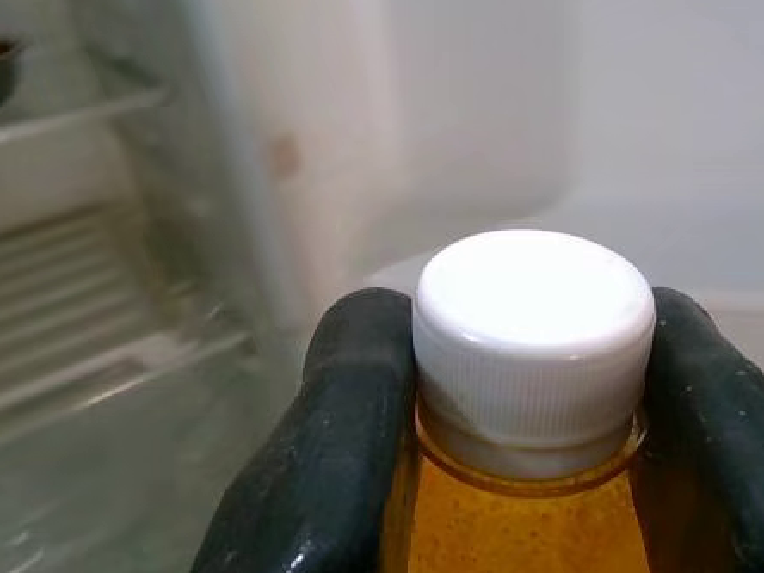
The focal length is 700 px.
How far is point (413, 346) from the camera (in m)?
0.08
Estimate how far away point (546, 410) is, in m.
0.07
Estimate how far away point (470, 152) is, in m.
0.27
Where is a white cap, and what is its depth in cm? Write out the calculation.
Location: (532, 320)
Opposite edges: (417, 355), (647, 355)
Size in the image = 647 - 417 = 230 px
True size ~ 2.5 cm
Distance = focal length * true size / size in the image = 700 * 2.5 / 230 = 7.6 cm
